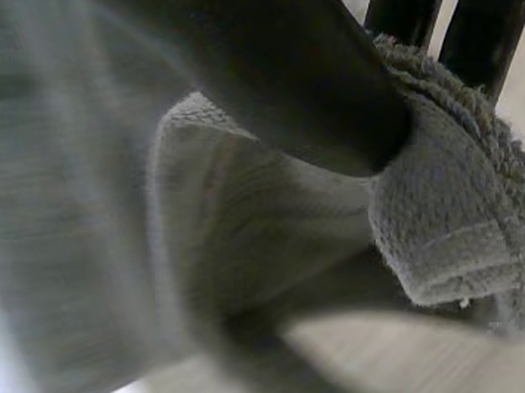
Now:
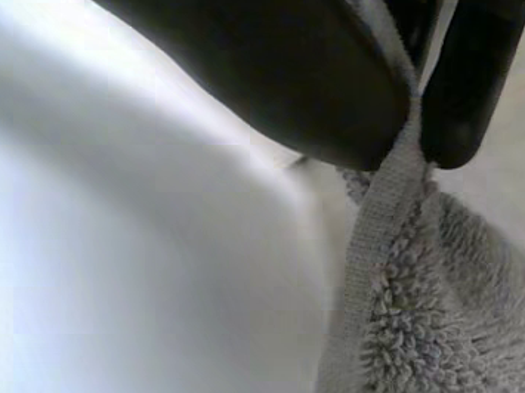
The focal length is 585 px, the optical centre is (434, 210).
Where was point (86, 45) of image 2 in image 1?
out of view
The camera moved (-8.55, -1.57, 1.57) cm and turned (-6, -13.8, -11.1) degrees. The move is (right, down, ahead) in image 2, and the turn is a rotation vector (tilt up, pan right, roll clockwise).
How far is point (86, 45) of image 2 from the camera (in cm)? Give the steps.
Same point in image 1: out of view, so can't triangulate
Estimated depth ≈ 63.5 cm
